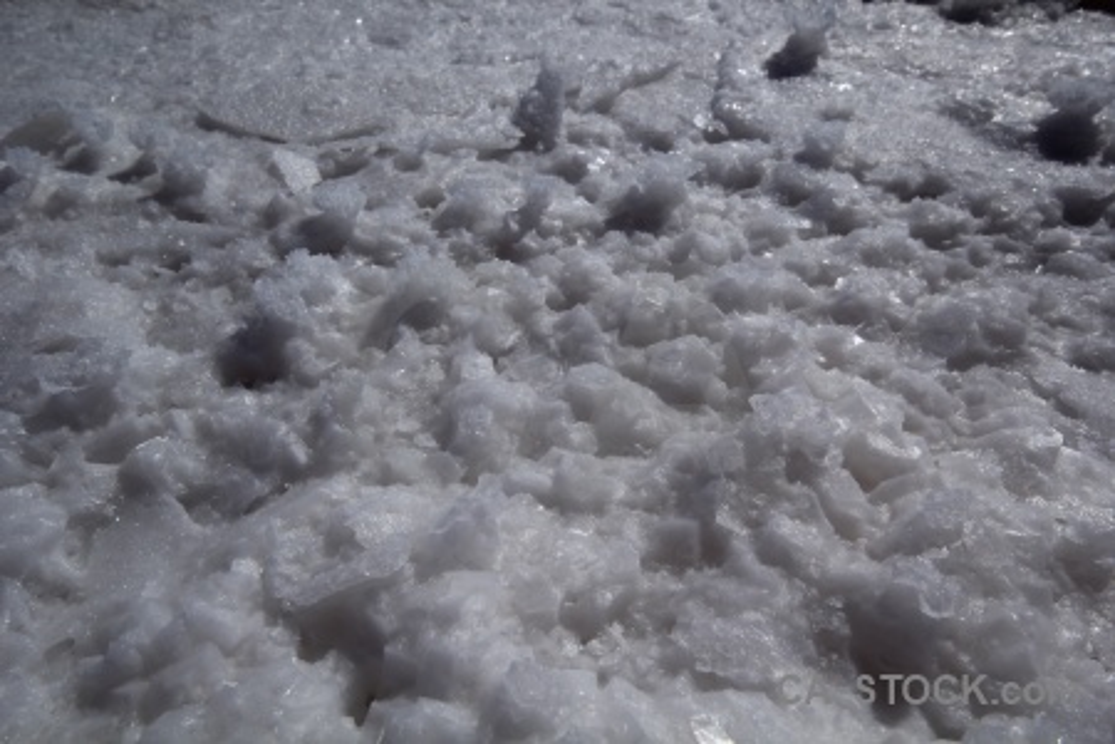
I'd like to know the distance between the ice chunk at <541, 110> and the surface at <511, 261>. Answer in centimetres. Reply in plain English.

It comes to 13.9 cm.

What's the range from the camera to the ice chunk at <541, 110> in centimetres? Reply in plain English.

Somewhere near 99.1 cm.

Between the surface at <813, 341> and the surface at <1049, 338>, what's the distance in centimetres? Reply in plain English.

Close to 13.0 cm.

Tell me the distance from the camera to the surface at <1049, 338>. Answer in centimetres. Reply in plain English.

The depth is 84.7 cm.

Depth of the surface at <571, 336> from the viewer in centimetres? Reply in plain English.

I'd say 84.5 cm.

Can you tell how far the surface at <511, 261> is from the camera in centimetres? Reply in plain English.

About 89.9 cm from the camera.

Estimate how far from the lens the surface at <813, 341> is. Answer in centimetres. Reply in plain English.

Roughly 84.0 cm.

